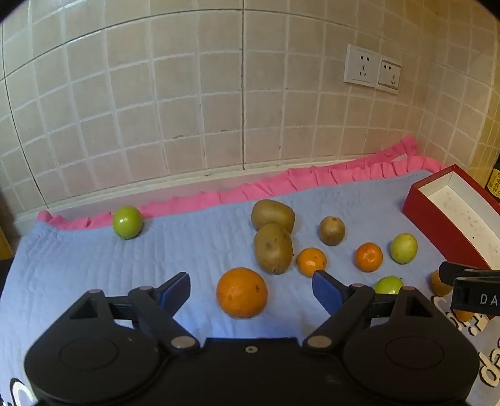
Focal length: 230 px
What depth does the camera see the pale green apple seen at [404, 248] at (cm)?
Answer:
29.4 cm
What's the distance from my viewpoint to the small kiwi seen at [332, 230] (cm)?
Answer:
32.8 cm
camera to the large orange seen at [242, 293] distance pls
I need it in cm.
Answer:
23.3 cm
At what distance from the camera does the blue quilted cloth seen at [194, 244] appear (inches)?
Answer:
13.2 in
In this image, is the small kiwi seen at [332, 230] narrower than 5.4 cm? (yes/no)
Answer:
yes
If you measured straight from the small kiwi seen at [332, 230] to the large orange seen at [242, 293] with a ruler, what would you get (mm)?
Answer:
170 mm
